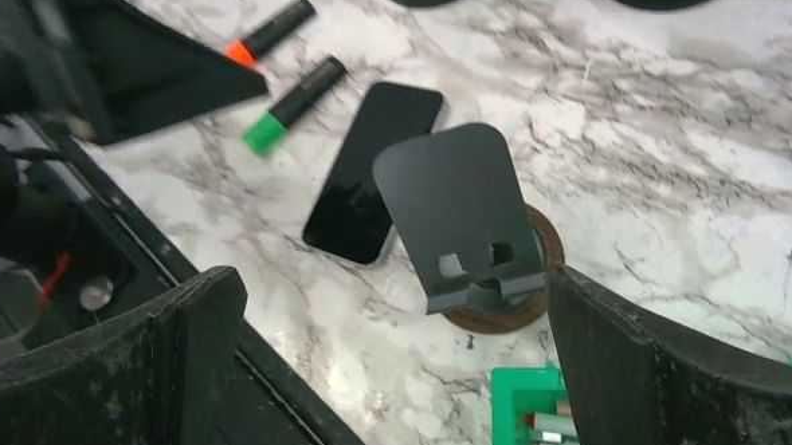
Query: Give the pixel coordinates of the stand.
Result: column 462, row 208
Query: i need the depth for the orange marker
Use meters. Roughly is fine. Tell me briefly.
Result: The orange marker sits about 0.48 m away.
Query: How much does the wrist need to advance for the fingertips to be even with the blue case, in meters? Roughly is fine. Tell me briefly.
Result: I can't see the blue case here.
